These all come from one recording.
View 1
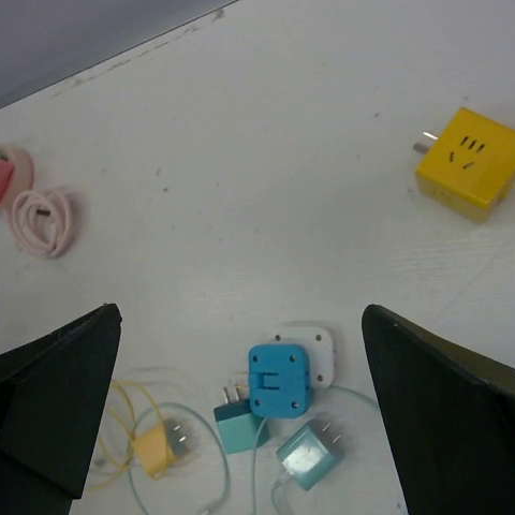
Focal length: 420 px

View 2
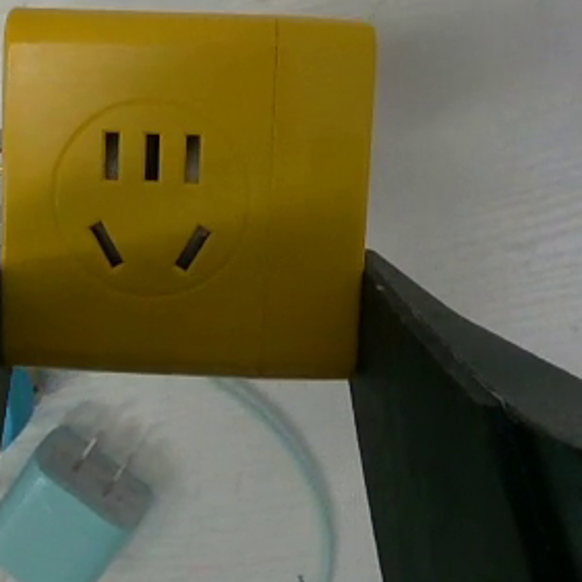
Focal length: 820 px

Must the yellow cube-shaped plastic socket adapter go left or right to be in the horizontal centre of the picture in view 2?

Right

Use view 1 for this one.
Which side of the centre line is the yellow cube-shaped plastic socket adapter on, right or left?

Right

